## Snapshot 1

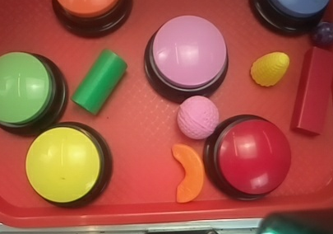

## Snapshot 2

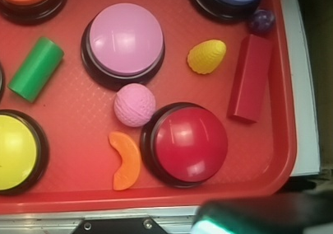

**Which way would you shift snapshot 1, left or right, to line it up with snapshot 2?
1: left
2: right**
1: left

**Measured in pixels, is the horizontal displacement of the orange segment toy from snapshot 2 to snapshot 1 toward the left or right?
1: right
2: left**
1: right

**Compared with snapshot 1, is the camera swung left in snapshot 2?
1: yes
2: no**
2: no

